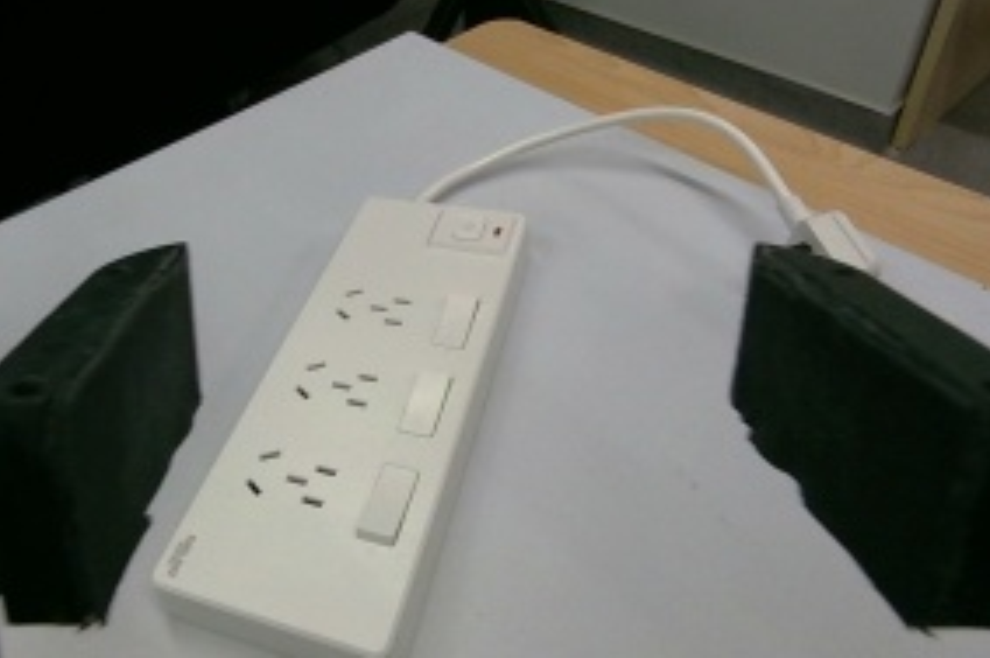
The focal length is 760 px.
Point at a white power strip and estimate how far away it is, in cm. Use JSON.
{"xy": [299, 558], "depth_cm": 25.1}
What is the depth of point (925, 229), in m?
0.390
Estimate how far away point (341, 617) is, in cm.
23.5
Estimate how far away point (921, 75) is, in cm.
127.9
